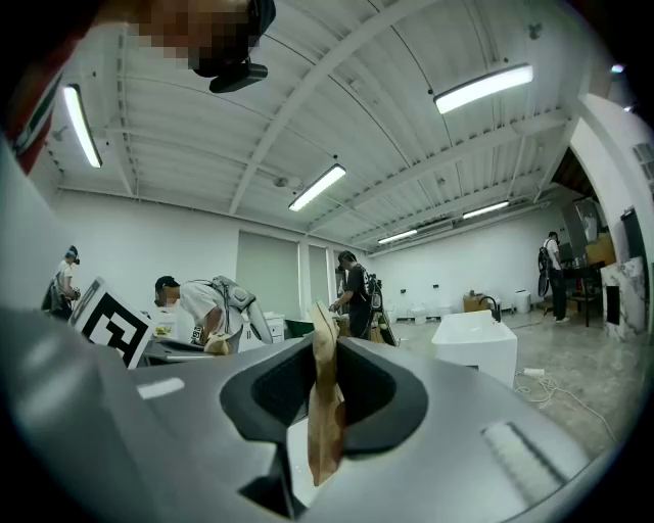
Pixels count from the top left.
### Looking at this photo, what's the depth of the point at (305, 201)? Report lengths in feet. A rough figure will do. Tell me briefly.
It's about 8 ft away.

### Which of the two, the point at (453, 236) or the point at (234, 202), is further from the camera? Tell me briefly.
Farther: the point at (453, 236)

### The point at (209, 227) and the point at (395, 230): which one is nearer to the camera? Tell me briefly.
That would be the point at (209, 227).

### So how far away from us is the point at (223, 192) in this picture? Report lengths in feet. A rough figure will do. Tell me briefly.
Its depth is about 7 ft.

### Distance of the point at (305, 201) relative to the point at (395, 230)? Report lengths in feet. A rough figure will do. Tell me briefly.
About 9 ft apart.

### Tell me how far into the scene the point at (209, 199) sits, measured from the camera. Report lengths in feet. A rough figure will do. Tell me briefly.
8 ft from the camera.

